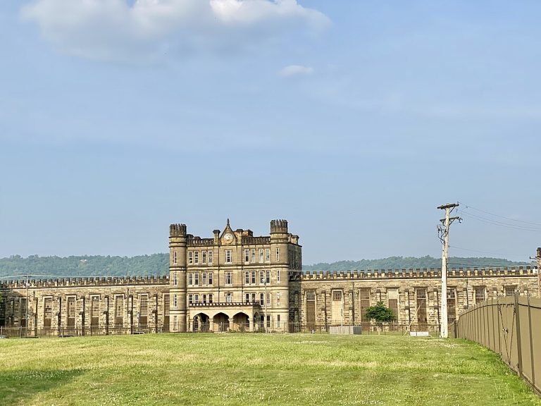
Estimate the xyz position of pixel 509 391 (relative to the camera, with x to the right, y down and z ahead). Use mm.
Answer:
(7226, 5694, 22000)

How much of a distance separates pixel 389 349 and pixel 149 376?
15498 millimetres

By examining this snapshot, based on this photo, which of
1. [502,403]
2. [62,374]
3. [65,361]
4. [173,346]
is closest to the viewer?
[502,403]

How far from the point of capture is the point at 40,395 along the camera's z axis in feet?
82.0

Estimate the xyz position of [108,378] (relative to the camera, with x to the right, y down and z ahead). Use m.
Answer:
(-6.35, 6.84, 28.45)

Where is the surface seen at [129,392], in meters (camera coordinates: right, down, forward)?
(-4.80, 6.43, 24.73)

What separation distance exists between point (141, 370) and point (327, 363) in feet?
26.2

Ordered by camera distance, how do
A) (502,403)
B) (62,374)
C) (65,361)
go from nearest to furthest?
(502,403) < (62,374) < (65,361)

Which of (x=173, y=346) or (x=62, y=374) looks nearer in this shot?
(x=62, y=374)

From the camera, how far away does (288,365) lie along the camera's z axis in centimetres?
3109

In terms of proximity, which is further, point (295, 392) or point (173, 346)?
point (173, 346)

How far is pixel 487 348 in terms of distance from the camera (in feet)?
124

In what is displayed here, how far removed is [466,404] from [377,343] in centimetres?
2598

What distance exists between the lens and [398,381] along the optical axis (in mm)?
25531

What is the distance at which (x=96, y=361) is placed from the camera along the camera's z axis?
35.7 metres

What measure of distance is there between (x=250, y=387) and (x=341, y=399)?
13.2ft

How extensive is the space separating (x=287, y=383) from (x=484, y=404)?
296 inches

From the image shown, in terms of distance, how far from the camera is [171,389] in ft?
82.1

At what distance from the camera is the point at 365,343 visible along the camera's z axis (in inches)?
1831

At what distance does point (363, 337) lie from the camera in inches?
2227

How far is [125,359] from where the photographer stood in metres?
35.8

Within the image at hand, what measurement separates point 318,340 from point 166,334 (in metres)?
27.3
